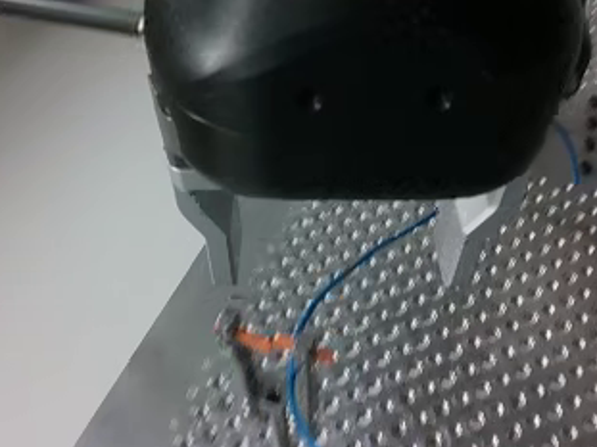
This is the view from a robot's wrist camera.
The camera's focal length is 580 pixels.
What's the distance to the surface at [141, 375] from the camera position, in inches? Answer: About 14.4 inches
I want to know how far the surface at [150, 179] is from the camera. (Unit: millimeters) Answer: About 496 millimeters
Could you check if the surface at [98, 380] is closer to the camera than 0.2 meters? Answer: No
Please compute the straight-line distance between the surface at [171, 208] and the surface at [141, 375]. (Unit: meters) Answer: About 0.150 meters
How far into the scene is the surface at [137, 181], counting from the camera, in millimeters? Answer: About 496 millimeters
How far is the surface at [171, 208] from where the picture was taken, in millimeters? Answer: About 470 millimeters
